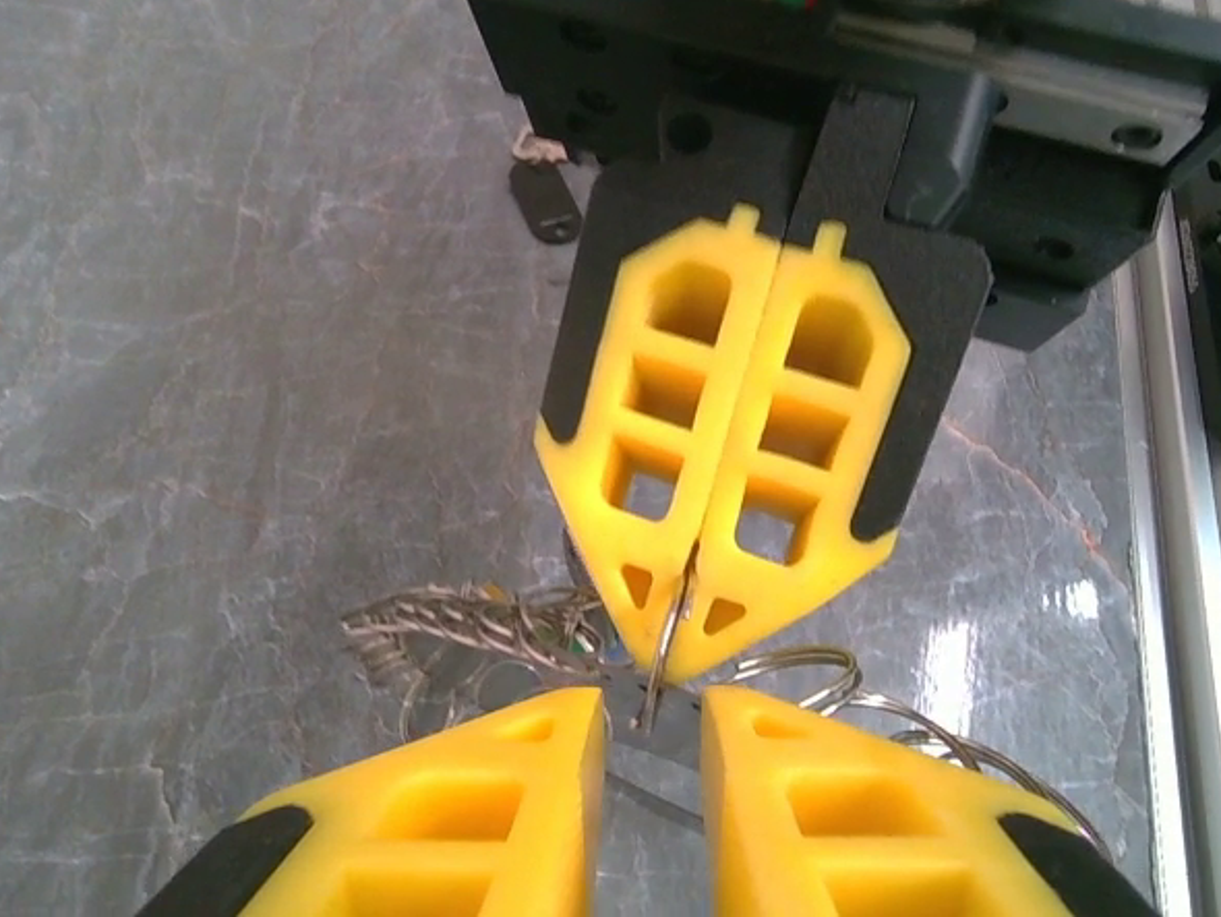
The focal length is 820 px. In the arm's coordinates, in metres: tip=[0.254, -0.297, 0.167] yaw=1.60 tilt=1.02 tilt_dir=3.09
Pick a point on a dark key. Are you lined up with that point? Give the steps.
Dark key: pixel (543, 197)
Going straight down, the gripper lands at: (593, 847)
Offset right in the picture ≈ -0.028 m
Offset up in the picture ≈ 0.246 m
Picture right, in the arm's axes = (cos(yaw), sin(yaw)) = (cos(1.60), sin(1.60)) = (-0.029, 1.000)
Picture up, in the arm's axes = (-sin(yaw), cos(yaw)) = (-1.000, -0.029)
Move = offset right · picture right + offset up · picture up = -0.028 · (-0.029, 1.000) + 0.246 · (-1.000, -0.029) = (-0.245, -0.035) m
Goal = tip + move = (0.254, -0.297) + (-0.245, -0.035) = (0.009, -0.332) m
Distance to move = √((-0.245)² + (-0.035)²) = 0.247 m
Lined up (within 0.02 m)? 0.247 ≥ 0.02, so no
